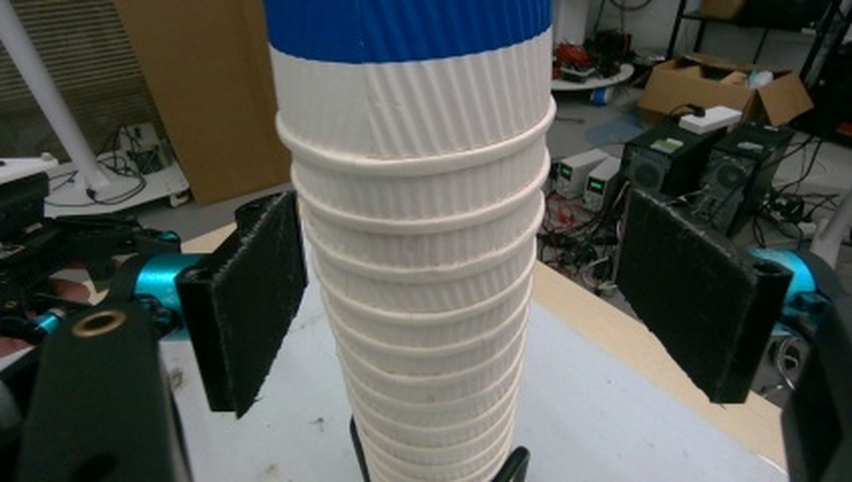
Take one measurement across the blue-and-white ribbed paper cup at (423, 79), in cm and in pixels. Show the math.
Real size ≈ 6.6 cm
Opposite edges: (276, 79), (547, 79)
Size in the image = 547 - 276 = 271 px
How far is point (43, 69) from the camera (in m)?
1.622
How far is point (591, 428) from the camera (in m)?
0.354
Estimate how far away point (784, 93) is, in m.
1.999
